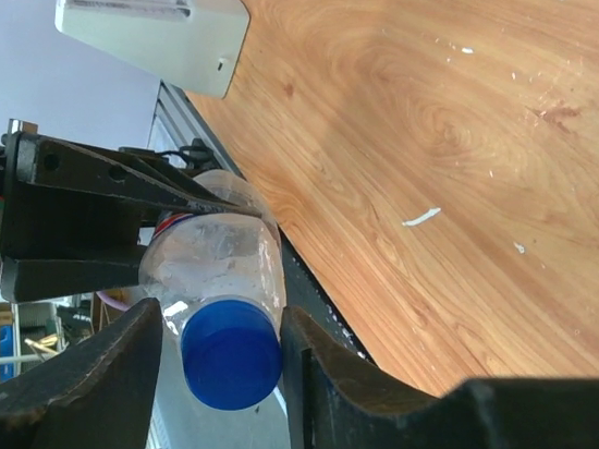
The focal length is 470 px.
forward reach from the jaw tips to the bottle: 0.026 m
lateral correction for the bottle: Left: 0.004 m
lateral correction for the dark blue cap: Right: 0.004 m
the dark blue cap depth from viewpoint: 0.131 m
